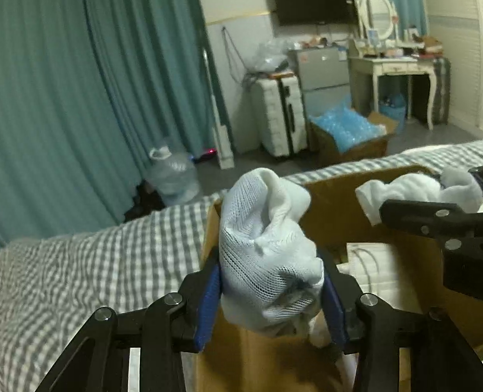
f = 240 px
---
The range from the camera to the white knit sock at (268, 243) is 10cm.
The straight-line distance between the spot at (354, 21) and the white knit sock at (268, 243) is 222cm.
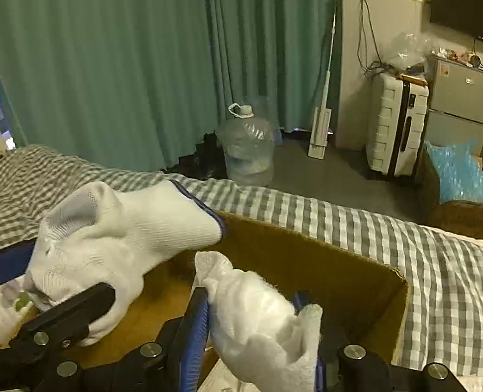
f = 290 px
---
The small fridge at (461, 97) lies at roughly 111cm from the camera.
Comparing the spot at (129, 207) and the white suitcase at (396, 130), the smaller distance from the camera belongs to the spot at (129, 207).
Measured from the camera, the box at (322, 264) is 18cm away.
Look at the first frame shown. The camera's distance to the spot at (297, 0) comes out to 136cm.
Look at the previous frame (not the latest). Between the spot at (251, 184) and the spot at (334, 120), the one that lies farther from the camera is the spot at (334, 120).
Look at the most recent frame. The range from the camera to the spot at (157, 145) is 157cm.
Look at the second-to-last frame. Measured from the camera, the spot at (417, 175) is 12cm away.
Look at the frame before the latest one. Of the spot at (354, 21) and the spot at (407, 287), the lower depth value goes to the spot at (407, 287).
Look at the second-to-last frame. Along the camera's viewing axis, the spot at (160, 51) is 157cm out.
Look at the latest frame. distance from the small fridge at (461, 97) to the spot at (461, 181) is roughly 51cm
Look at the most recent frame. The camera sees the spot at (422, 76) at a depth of 117cm.
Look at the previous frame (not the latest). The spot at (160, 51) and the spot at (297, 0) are 113cm apart.
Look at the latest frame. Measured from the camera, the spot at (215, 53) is 186cm away.
